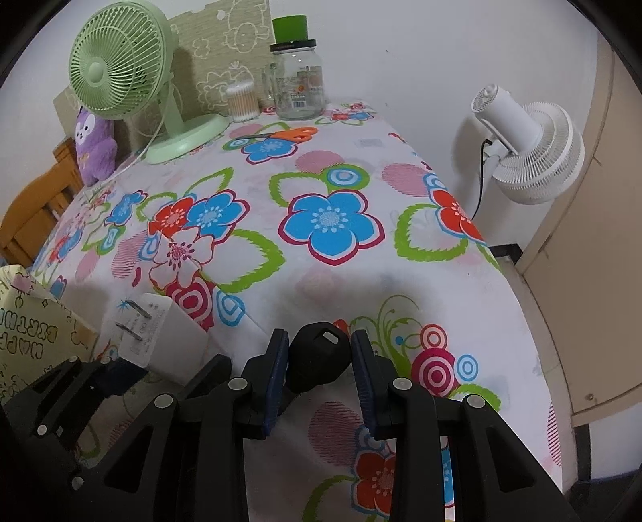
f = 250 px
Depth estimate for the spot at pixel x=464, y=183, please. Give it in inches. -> Around 25.3 in.
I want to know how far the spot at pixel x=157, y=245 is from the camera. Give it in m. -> 0.199 m or so.
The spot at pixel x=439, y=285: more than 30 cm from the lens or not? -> No
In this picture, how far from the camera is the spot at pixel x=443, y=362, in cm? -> It's about 12.1 cm away.
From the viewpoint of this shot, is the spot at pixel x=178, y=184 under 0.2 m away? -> No
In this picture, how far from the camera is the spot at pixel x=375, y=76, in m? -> Around 0.396 m.
